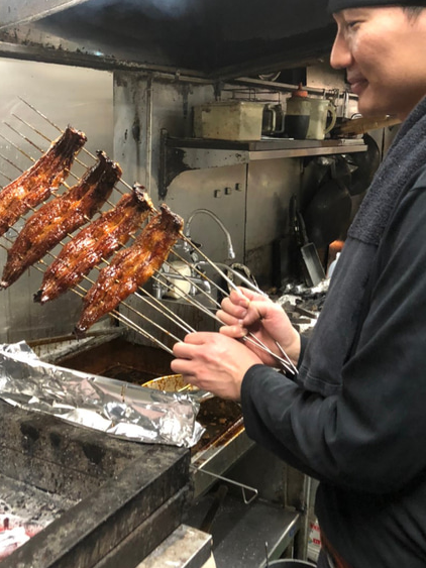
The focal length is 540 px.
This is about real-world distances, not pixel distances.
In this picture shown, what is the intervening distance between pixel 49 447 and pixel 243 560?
4.98ft

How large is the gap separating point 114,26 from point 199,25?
2.24 feet

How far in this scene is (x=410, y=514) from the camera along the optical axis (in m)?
1.24

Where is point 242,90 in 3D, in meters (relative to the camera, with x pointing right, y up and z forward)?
(0.26, 1.71, 4.61)

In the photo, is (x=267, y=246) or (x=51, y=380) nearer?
(x=51, y=380)

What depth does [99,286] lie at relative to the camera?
6.83 ft

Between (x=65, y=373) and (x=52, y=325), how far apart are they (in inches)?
33.6

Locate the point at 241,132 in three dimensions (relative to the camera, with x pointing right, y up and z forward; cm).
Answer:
(20, 107, 372)

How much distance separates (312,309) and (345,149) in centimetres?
196

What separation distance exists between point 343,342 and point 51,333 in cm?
215

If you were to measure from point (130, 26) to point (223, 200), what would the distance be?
1858 mm

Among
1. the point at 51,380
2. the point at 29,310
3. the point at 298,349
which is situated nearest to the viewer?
the point at 298,349

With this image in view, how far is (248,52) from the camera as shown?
3.65 meters

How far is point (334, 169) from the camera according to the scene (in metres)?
6.23

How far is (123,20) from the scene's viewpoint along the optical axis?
304 cm

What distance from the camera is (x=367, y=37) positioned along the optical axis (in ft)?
4.05

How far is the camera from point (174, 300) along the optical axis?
320cm

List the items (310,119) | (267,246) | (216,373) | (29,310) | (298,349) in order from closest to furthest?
(216,373)
(298,349)
(29,310)
(310,119)
(267,246)

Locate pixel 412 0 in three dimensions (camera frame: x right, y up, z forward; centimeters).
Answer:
(45, 63, 116)

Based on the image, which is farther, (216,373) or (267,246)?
(267,246)

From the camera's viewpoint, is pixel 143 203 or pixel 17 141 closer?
pixel 143 203

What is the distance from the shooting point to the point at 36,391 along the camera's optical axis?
2.30 m

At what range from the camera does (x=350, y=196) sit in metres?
6.48
